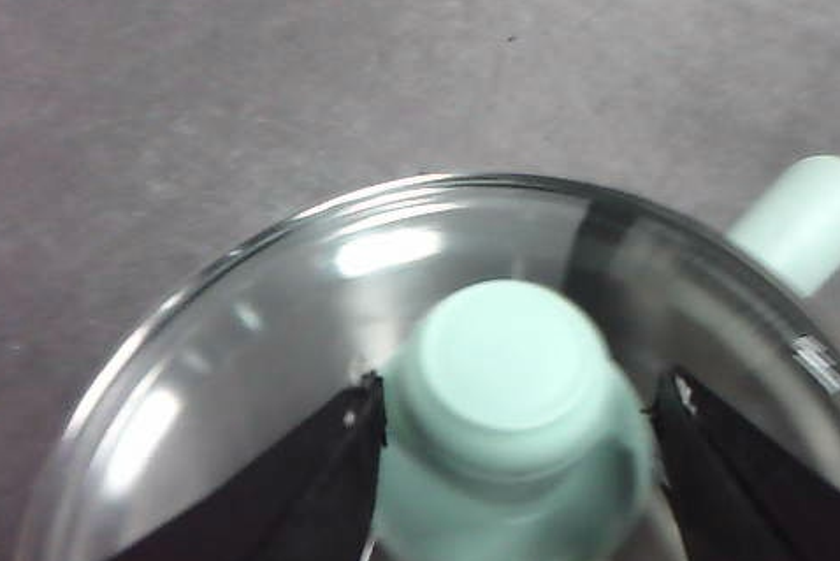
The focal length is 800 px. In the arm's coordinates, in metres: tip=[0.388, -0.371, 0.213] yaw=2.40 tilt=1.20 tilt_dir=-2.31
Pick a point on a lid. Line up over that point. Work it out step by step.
Lid: pixel (306, 308)
Spot straight below the gripper: (531, 397)
Error right in the image ≈ -0.051 m
Error up in the image ≈ 0.050 m
Image right, in the arm's axes = (cos(yaw), sin(yaw)) = (cos(2.40), sin(2.40)) = (-0.737, 0.675)
Image up, in the arm's axes = (-sin(yaw), cos(yaw)) = (-0.675, -0.737)
Move = error right × image right + error up × image up = -0.051 × (-0.737, 0.675) + 0.050 × (-0.675, -0.737) = (0.004, -0.071) m
Target = tip + move = (0.388, -0.371) + (0.004, -0.071) = (0.392, -0.442) m
Length of the move = √(0.004² + (-0.071)²) = 0.071 m
Lined up before moving (within 0.02 m)? 0.071 ≥ 0.02, so no
